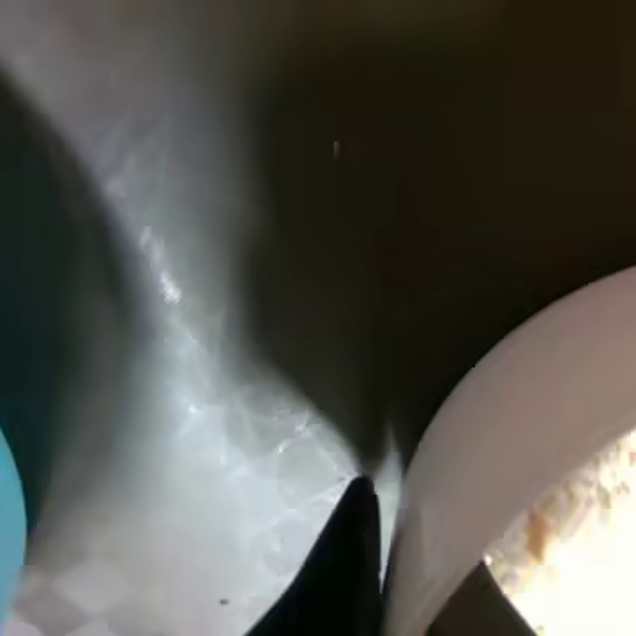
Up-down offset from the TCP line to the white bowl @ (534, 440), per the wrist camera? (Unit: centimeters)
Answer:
It's 3.0 centimeters up.
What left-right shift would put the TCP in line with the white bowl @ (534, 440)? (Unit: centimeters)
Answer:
About 1.8 centimeters to the right, I think.
